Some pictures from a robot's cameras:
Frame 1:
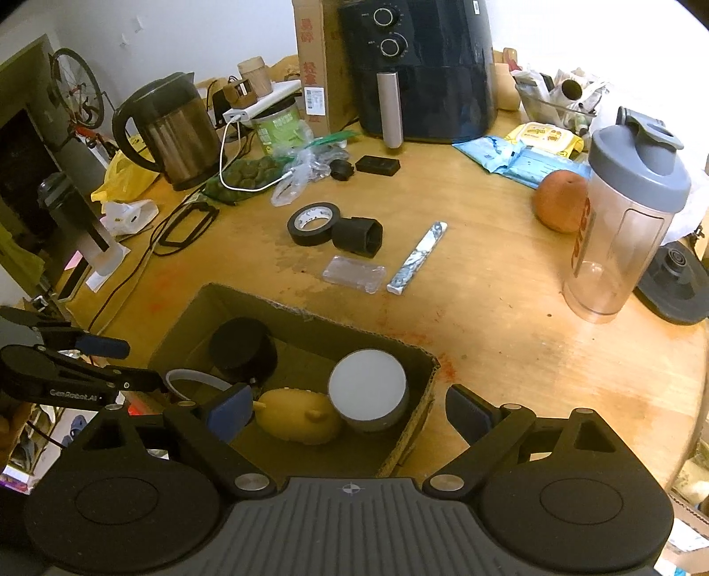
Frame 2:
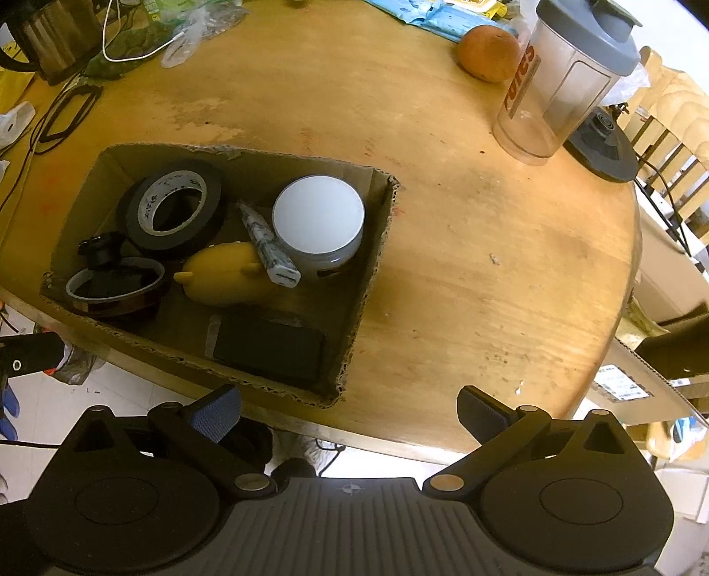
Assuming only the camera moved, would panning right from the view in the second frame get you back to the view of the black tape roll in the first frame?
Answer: no
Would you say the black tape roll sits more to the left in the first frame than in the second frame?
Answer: no
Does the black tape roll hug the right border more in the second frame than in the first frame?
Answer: no
